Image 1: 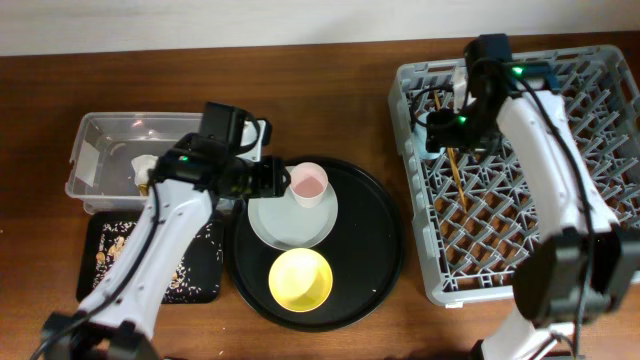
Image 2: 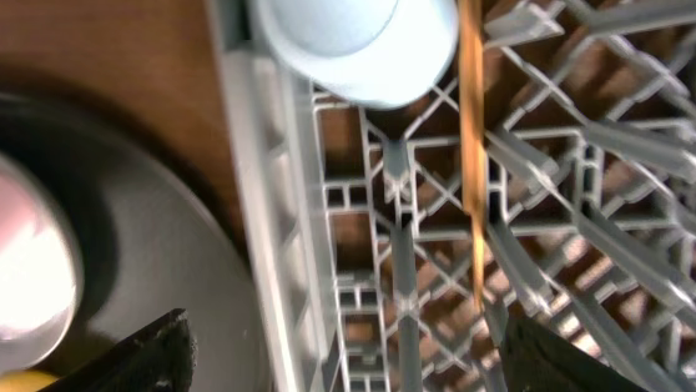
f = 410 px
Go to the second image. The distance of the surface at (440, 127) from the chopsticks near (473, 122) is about 2.3 centimetres.
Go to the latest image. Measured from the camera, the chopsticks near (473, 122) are 20.8 centimetres away.
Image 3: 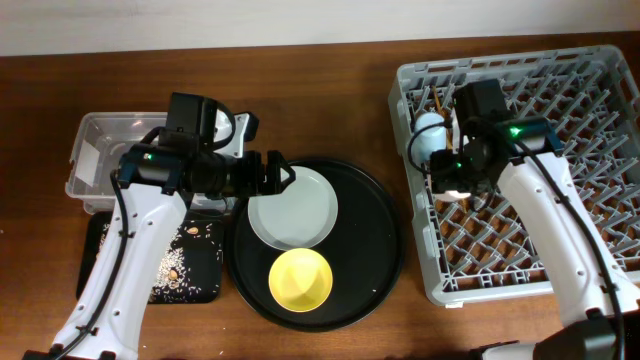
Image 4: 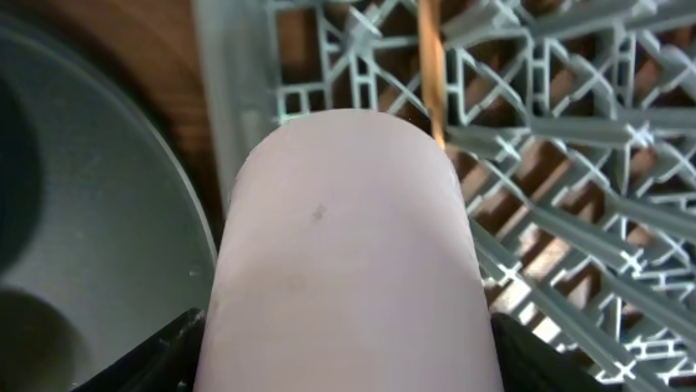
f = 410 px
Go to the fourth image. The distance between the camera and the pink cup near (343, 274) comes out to 7.1 centimetres.
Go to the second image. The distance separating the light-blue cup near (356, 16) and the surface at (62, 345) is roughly 34.1 centimetres.
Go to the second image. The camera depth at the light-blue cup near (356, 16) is 12.6 centimetres.
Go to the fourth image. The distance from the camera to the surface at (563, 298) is 24.9 centimetres.
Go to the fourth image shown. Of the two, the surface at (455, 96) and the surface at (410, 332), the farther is the surface at (455, 96).
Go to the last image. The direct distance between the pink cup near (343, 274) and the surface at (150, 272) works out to 23.3 centimetres.
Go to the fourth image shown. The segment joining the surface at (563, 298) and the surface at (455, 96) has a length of 14.0 centimetres.
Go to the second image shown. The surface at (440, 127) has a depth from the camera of 22.8 centimetres.
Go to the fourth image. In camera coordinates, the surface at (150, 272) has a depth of 26.3 centimetres.
